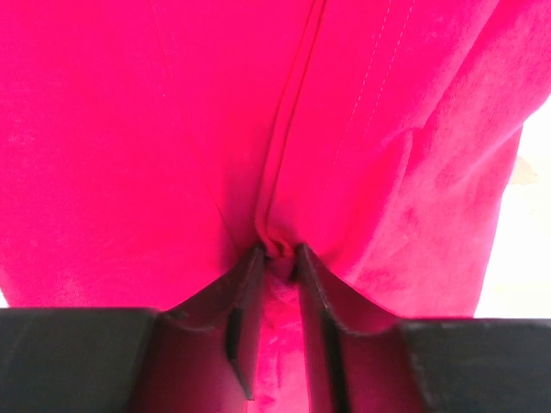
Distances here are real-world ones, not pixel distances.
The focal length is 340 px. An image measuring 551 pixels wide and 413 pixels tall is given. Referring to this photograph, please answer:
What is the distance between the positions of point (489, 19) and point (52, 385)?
14.2 cm

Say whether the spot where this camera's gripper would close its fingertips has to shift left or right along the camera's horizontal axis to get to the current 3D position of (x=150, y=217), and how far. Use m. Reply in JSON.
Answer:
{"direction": "left", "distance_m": 0.049}

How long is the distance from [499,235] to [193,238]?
0.16 meters

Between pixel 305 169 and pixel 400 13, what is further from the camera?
pixel 305 169

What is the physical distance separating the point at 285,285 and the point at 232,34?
3.83 inches

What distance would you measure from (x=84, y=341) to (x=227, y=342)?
45 mm

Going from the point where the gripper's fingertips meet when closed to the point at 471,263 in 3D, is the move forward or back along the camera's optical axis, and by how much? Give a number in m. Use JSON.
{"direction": "forward", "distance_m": 0.019}

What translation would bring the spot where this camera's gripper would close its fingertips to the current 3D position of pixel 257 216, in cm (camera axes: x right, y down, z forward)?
(-0.8, -1.6, -1.5)

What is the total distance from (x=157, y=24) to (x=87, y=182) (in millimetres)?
58

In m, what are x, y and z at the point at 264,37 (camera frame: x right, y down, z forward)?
(-0.006, -0.055, 0.106)

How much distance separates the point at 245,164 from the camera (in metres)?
0.13

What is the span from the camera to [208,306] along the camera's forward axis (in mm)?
80

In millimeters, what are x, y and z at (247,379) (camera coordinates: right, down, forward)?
(-11, 51, 104)

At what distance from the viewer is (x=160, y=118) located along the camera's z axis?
0.371 ft

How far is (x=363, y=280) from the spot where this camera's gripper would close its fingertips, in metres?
0.05

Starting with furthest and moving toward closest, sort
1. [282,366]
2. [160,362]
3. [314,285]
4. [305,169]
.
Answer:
[282,366], [305,169], [314,285], [160,362]

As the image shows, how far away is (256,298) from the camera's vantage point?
0.426 feet

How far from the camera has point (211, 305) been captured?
0.08 meters

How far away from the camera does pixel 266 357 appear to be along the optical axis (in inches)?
6.47

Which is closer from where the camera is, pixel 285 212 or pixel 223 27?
pixel 223 27

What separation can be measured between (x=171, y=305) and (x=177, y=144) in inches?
2.89

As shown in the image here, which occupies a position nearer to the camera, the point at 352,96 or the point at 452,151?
the point at 352,96

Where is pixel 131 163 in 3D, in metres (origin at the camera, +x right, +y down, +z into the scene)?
(-0.053, -0.017, 0.119)

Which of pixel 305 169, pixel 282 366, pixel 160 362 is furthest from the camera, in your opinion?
pixel 282 366

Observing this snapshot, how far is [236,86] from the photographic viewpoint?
0.11 metres

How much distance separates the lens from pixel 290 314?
0.503ft

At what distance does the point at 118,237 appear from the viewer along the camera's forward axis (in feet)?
0.43
